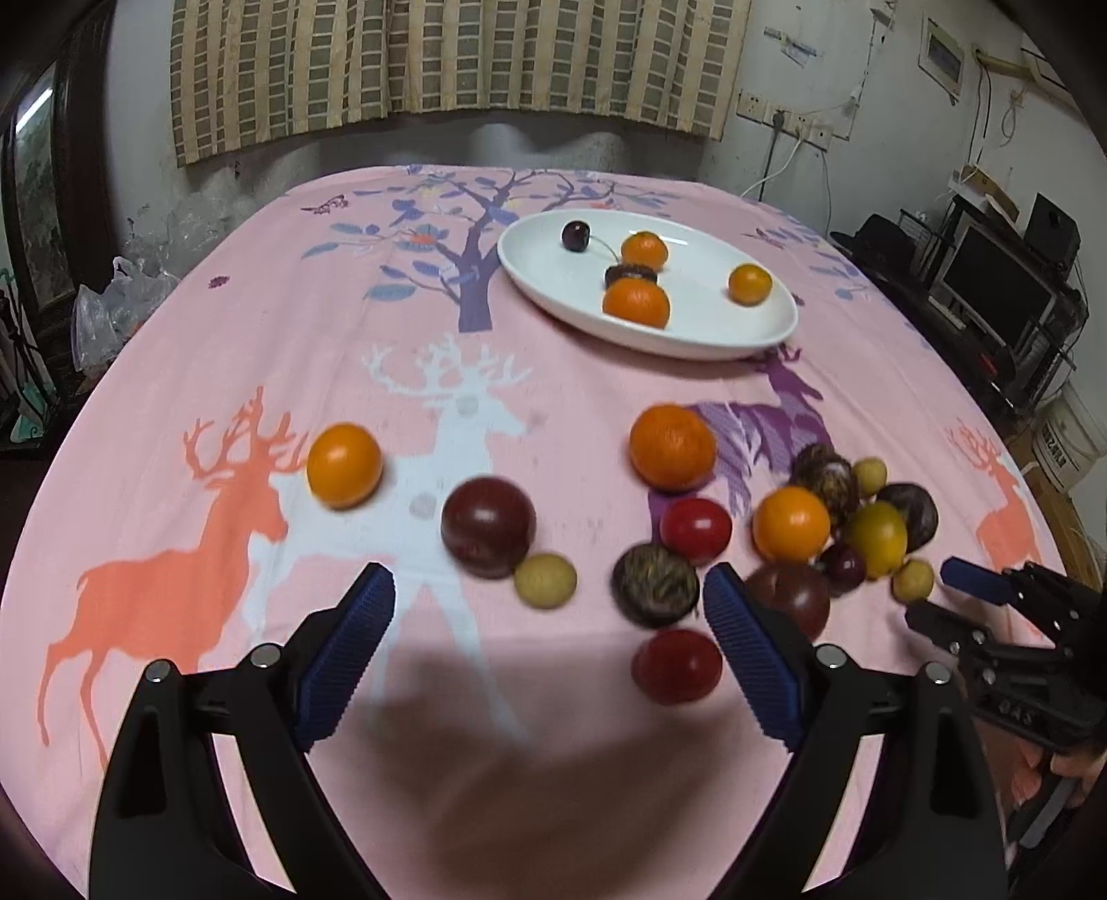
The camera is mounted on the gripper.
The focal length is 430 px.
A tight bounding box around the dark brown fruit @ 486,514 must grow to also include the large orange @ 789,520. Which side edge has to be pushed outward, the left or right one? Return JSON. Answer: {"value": "right"}
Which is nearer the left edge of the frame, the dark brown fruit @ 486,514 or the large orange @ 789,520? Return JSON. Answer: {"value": "the dark brown fruit"}
